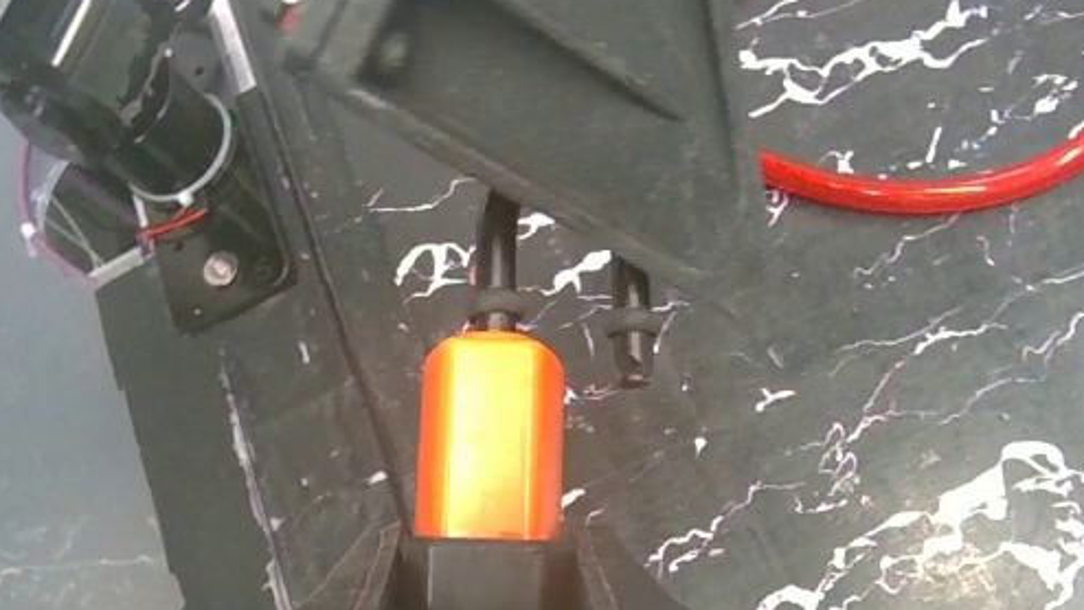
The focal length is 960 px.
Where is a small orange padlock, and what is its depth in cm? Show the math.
Pixel: (492, 413)
Edge pixels: (487, 539), (494, 333)
Apparent size = √((494 - 487)² + (539 - 333)²) = 206 px
Actual size ≈ 2.6 cm
Depth = focal length · actual size / apparent size = 960 · 2.6 / 206 = 12.1 cm
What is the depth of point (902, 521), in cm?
36.0
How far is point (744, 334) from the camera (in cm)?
39.8
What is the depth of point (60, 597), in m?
0.470
